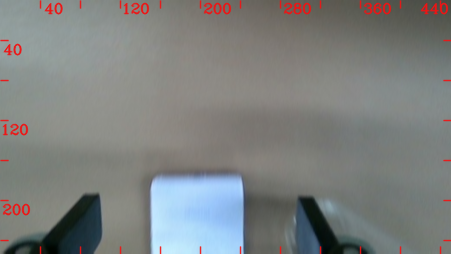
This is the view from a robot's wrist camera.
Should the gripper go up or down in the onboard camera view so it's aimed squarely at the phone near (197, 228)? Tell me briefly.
Looks like down.
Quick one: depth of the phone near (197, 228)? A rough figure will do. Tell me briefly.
Close to 27 cm.
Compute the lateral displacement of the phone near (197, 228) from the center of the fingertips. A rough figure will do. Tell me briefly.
About 1 cm to the left.
